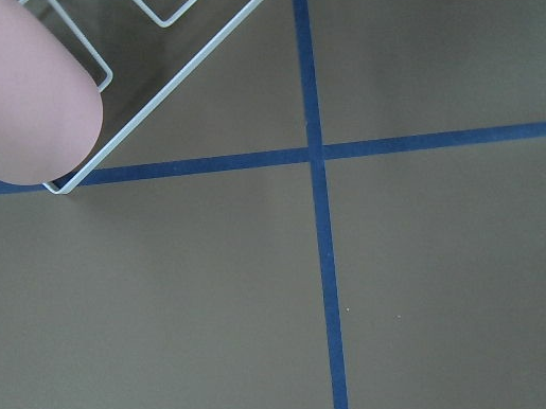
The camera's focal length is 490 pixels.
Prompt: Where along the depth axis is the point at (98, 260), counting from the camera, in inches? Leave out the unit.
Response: 12.9

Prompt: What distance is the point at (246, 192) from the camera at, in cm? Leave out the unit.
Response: 33.1

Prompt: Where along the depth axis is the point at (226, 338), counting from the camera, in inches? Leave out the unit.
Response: 13.0

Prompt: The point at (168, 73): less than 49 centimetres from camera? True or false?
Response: True.

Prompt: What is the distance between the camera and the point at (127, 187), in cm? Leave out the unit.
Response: 32.8

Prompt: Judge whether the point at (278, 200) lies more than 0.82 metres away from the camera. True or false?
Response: False.

